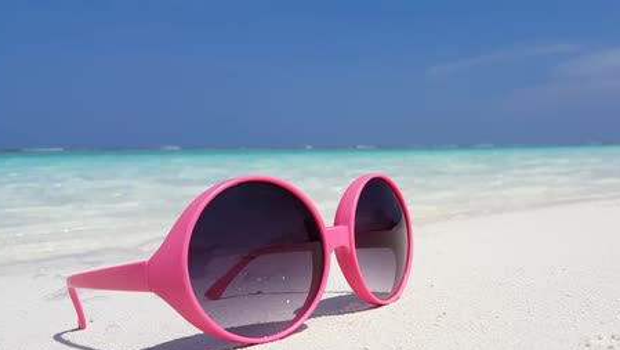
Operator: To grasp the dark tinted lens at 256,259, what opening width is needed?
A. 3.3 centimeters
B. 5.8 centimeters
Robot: B. 5.8 centimeters
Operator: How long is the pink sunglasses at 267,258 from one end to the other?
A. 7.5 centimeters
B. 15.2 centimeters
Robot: B. 15.2 centimeters
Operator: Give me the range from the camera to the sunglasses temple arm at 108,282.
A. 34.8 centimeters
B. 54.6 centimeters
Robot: A. 34.8 centimeters
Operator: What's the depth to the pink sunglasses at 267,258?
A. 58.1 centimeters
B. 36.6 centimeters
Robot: B. 36.6 centimeters
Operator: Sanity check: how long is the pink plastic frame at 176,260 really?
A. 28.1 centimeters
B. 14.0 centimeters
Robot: B. 14.0 centimeters
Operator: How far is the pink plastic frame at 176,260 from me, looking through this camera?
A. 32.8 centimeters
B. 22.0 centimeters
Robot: A. 32.8 centimeters
